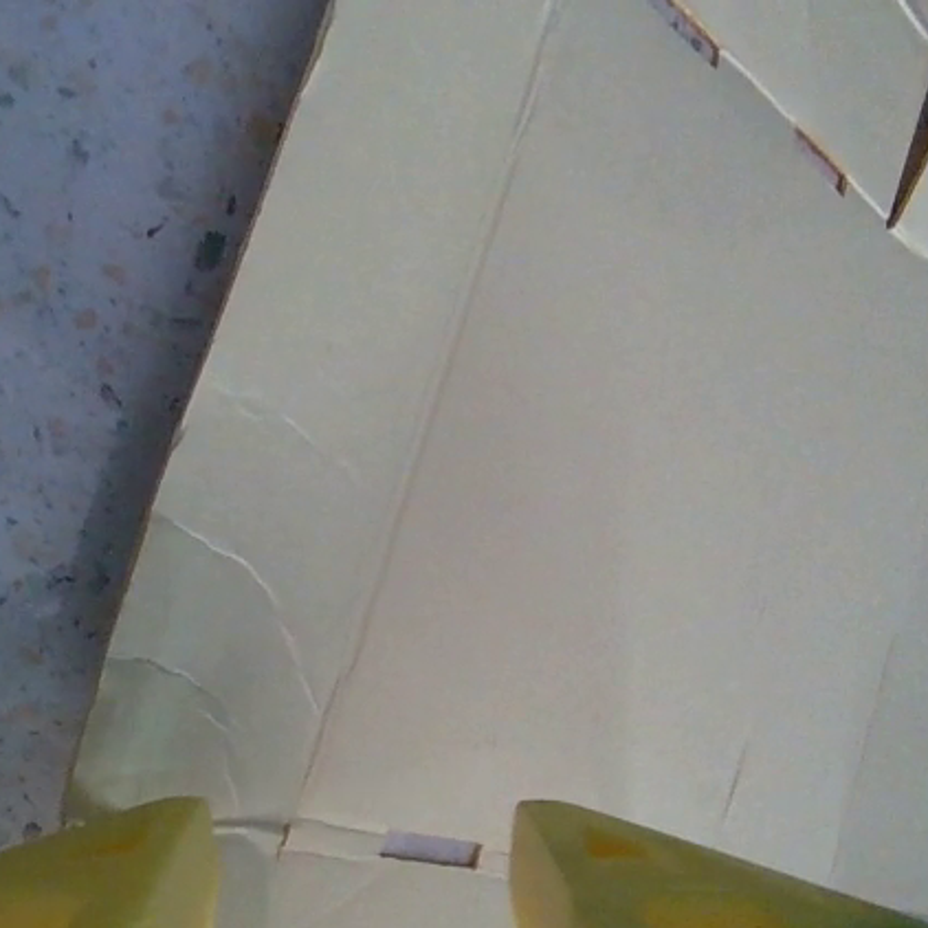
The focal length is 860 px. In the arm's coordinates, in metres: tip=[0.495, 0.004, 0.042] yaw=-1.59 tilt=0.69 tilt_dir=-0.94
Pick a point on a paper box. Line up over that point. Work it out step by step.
Paper box: pixel (610, 478)
Spot straight below the gripper: (252, 766)
Offset right in the image ≈ 0.068 m
Offset up in the image ≈ 0.038 m
Image right, in the arm's axes = (cos(yaw), sin(yaw)) = (cos(-1.59), sin(-1.59)) = (-0.019, -1.000)
Image up, in the arm's axes = (-sin(yaw), cos(yaw)) = (1.000, -0.019)
Move = offset right × image right + offset up × image up = 0.068 × (-0.019, -1.000) + 0.038 × (1.000, -0.019) = (0.037, -0.069) m
New position = tip + move = (0.495, 0.004) + (0.037, -0.069) = (0.532, -0.065) m
Distance to move = √(0.037² + (-0.069)²) = 0.078 m
Lined up before moving (within 0.02 m)? 0.078 ≥ 0.02, so no
